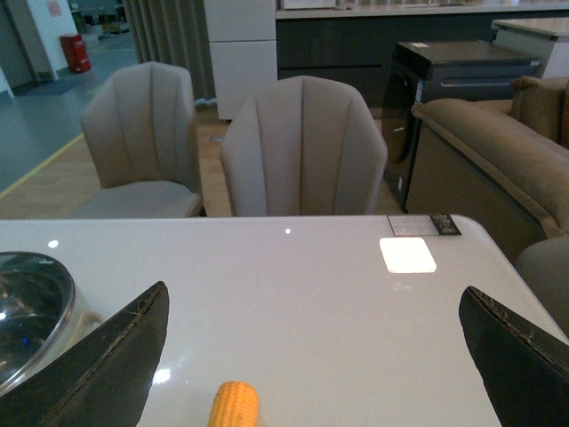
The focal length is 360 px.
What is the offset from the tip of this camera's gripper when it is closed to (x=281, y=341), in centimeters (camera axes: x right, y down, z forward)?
(-1.3, 15.8, 41.6)

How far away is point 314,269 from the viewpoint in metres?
0.652

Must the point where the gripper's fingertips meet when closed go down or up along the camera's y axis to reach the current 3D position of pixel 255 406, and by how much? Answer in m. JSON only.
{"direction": "down", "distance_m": 0.182}

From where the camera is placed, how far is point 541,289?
597mm

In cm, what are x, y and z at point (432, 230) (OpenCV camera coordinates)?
(30.9, 2.7, 73.9)

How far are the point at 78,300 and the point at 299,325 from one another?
0.993ft

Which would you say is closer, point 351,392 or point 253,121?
point 351,392

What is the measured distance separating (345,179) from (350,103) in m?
0.218

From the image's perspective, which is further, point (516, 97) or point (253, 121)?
point (516, 97)

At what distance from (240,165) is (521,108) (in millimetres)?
1259

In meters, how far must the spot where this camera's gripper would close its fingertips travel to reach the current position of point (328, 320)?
0.473

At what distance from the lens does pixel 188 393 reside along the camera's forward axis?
438 millimetres

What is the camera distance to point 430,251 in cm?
69.1

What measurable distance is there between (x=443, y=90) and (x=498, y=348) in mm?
1967

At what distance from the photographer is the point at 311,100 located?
102.2 cm

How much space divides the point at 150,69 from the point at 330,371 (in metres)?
1.248

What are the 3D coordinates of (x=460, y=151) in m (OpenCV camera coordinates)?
(0.704, -0.264, 1.406)

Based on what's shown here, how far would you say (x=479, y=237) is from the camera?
725 mm

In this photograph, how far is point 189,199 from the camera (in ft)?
4.633

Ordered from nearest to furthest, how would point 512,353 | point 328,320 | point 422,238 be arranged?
point 512,353 → point 328,320 → point 422,238

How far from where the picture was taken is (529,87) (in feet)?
4.709

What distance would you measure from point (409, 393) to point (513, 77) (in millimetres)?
1847

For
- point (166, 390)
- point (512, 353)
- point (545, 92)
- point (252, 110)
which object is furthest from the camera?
point (545, 92)

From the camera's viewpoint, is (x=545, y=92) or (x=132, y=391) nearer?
(x=132, y=391)

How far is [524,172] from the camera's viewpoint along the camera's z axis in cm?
106.3

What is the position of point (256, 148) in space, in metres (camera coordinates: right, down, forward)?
(-0.083, -0.204, 1.039)

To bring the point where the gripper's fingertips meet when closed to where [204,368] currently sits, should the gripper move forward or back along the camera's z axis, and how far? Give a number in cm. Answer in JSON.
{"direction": "forward", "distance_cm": 37.4}
